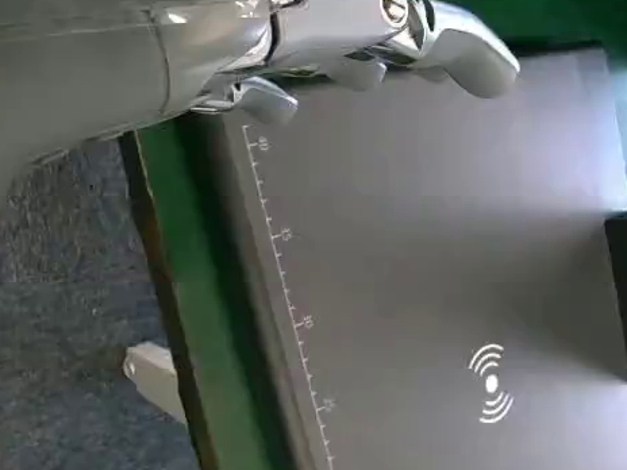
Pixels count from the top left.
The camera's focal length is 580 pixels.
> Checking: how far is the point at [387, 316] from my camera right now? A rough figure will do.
Looks like 35 cm.
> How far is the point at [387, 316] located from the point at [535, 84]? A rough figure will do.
Close to 23 cm.
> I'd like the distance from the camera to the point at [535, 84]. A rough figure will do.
Approximately 44 cm.
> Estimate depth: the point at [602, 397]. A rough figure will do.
It's roughly 46 cm from the lens.
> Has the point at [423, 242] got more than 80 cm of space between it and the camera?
no
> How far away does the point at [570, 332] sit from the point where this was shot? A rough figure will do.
Somewhere near 44 cm.
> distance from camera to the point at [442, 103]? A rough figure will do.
38 cm.
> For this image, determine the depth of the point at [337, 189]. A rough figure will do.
I'd estimate 34 cm.
